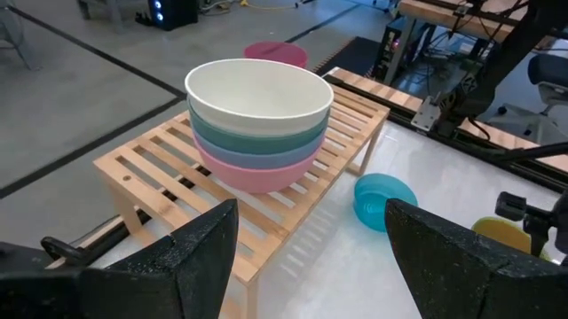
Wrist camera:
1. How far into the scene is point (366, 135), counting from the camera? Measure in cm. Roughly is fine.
Maybe 46 cm.
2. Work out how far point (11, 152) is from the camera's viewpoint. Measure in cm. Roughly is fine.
175 cm, roughly.
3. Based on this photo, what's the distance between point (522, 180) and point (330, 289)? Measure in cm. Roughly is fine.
Roughly 58 cm in a straight line.
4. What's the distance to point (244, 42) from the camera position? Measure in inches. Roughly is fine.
Depth: 128 in.
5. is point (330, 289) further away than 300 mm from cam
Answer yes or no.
yes
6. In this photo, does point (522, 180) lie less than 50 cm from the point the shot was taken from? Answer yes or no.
no
